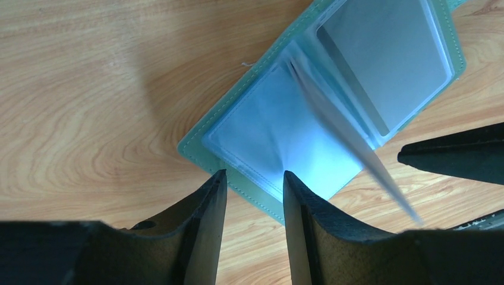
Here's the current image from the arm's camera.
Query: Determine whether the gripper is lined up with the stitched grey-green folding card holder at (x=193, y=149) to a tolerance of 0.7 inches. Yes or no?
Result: No.
